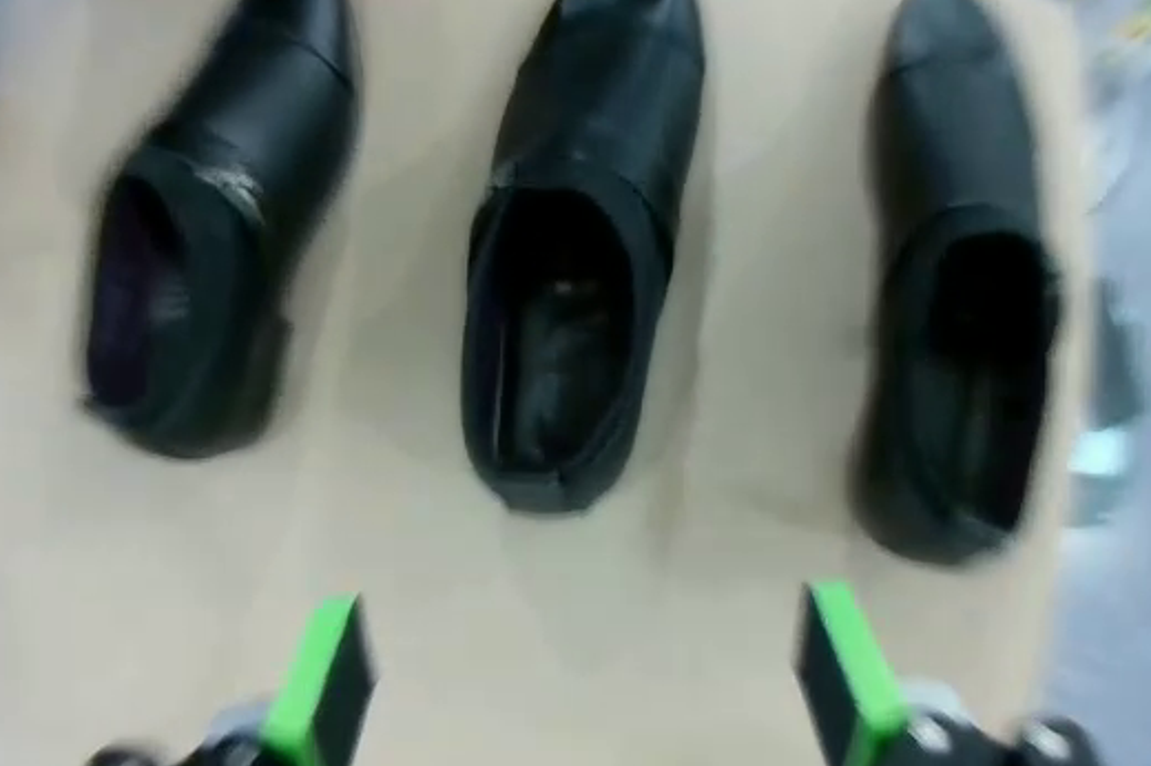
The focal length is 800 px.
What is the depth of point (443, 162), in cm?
37.9
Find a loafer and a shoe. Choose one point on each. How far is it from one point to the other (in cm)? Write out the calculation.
Loafer: at (972, 299), depth ≈ 29.1 cm
Shoe: at (563, 229), depth ≈ 31.0 cm
Offset across the image ≈ 16.5 cm
Depth offset = 31.0 - 29.1 = 1.9 cm
Straight-line distance = √(offset across the image² + depth offset²) = √(16.5² + 1.9²) = 16.6 cm
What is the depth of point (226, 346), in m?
0.324
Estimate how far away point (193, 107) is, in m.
0.322
